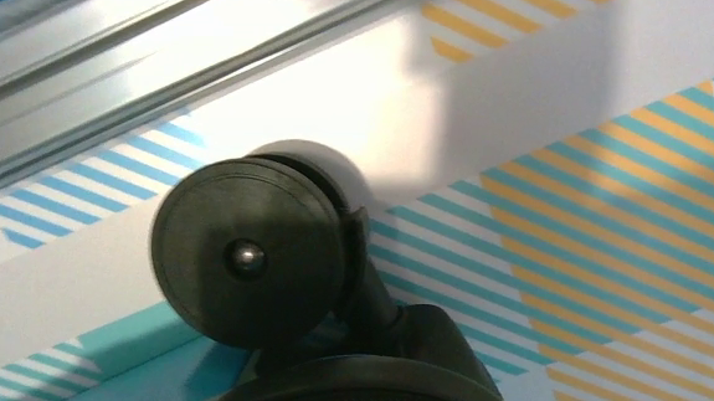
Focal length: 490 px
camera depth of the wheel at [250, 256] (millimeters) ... 145
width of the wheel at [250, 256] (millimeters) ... 58
